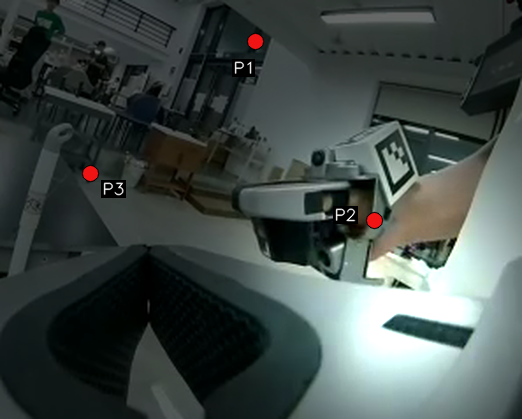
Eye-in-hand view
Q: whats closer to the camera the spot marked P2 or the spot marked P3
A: The nearer to the camera, of the spot marked P2 and the spot marked P3, is the spot marked P2.
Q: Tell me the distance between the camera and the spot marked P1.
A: The z-distance from the camera to the spot marked P1 is 4.96 m.
